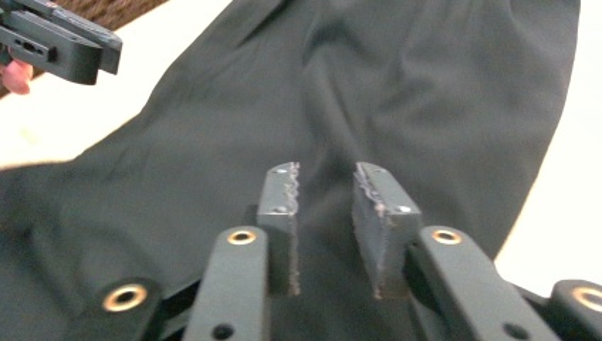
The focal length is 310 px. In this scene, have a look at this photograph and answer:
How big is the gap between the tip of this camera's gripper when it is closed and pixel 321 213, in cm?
4.6

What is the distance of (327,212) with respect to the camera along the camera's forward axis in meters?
0.156

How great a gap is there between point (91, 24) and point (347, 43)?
0.171 m

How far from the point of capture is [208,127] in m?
0.217

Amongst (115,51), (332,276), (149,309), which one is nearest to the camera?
(149,309)

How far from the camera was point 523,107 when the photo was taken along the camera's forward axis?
6.51 inches

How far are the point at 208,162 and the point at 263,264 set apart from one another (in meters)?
0.150

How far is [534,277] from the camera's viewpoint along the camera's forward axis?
12.1cm

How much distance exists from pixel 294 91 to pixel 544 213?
6.12 inches

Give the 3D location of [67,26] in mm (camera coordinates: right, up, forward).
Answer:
(-145, 89, 190)

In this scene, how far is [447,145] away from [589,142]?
0.065m

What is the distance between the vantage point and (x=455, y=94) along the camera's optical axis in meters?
0.178

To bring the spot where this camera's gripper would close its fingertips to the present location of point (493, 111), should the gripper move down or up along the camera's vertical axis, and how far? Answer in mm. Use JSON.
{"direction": "up", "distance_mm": 39}

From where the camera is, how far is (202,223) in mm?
180

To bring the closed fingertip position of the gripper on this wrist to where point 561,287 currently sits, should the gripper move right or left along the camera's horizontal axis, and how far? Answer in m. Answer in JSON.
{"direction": "right", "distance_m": 0.039}

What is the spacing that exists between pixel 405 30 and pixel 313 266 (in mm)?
174

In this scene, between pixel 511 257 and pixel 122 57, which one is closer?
pixel 511 257

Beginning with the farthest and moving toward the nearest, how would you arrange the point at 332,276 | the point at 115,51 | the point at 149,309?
the point at 115,51, the point at 332,276, the point at 149,309

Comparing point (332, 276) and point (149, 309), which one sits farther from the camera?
point (332, 276)

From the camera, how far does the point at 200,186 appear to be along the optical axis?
192 mm

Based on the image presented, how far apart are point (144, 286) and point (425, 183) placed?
136 mm

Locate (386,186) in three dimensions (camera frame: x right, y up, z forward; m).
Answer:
(0.024, -0.005, 0.086)

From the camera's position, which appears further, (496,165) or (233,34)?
(233,34)

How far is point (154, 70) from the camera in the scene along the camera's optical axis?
28.1 centimetres

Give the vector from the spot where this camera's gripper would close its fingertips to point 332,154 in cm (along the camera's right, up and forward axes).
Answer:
(0.9, 1.6, 6.2)

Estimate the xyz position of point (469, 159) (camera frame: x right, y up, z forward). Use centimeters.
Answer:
(8.6, 0.5, 15.7)

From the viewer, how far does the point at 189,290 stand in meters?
0.063
